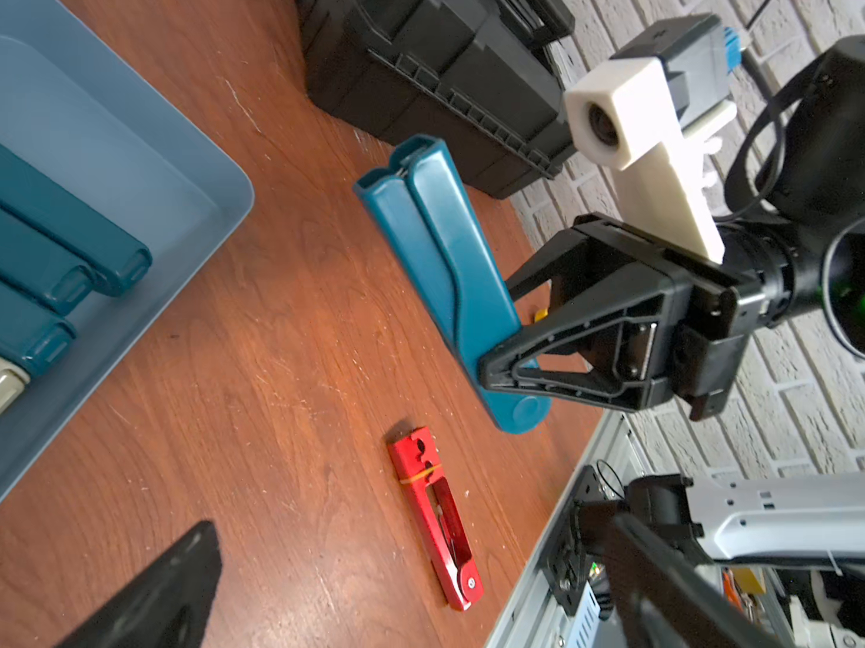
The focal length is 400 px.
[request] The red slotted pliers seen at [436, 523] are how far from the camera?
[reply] around 0.348m
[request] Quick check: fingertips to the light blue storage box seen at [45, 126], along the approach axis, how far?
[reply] around 0.219m
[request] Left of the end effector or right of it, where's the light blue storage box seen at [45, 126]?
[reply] left
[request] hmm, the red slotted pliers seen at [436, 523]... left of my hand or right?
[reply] right
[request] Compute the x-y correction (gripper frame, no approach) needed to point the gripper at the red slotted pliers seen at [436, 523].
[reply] 0.016m right, 0.230m down
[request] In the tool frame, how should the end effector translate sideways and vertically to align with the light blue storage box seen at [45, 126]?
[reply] 0.245m left, 0.069m up
